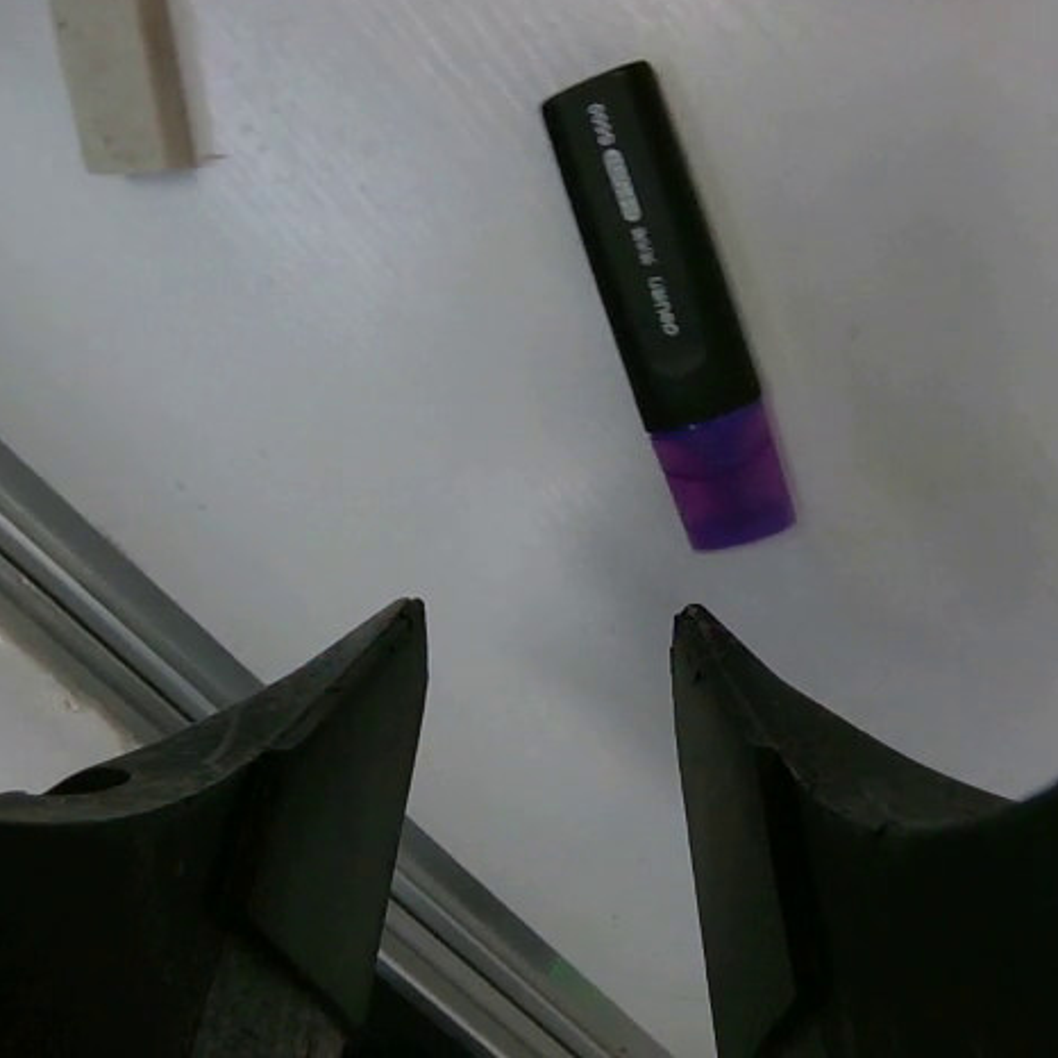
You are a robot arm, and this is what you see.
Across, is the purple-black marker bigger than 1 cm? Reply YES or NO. YES
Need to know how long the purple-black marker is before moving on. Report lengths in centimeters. approximately 10.3 cm
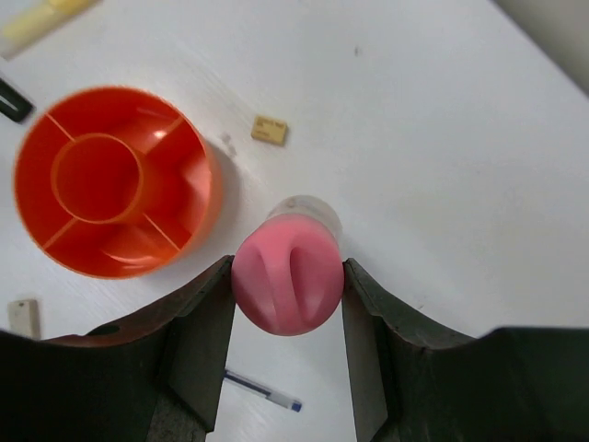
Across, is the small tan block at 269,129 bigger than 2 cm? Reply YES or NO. YES
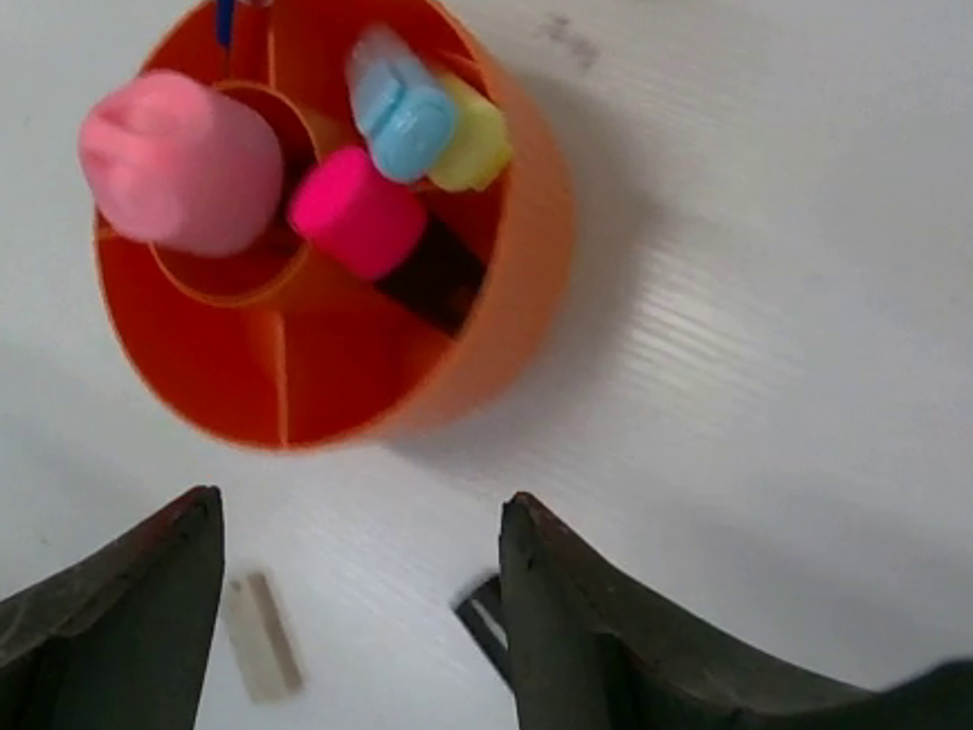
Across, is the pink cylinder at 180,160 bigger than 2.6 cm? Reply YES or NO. YES
